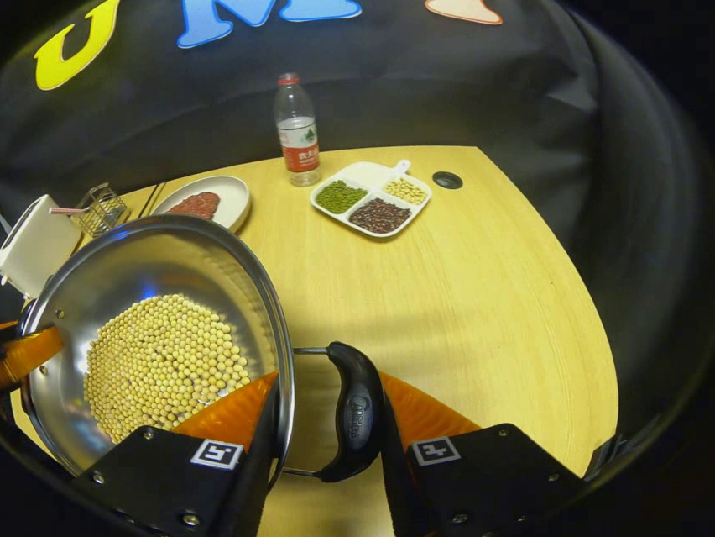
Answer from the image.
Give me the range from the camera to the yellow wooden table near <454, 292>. 30.0 centimeters, roughly.
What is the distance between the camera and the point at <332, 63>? 34.8 centimeters.
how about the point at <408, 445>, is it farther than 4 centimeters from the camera yes
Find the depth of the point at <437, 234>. The camera is 36.0 centimeters from the point at <437, 234>.
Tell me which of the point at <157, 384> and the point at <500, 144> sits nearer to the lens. The point at <157, 384>, I think.
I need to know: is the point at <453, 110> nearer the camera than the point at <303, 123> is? no
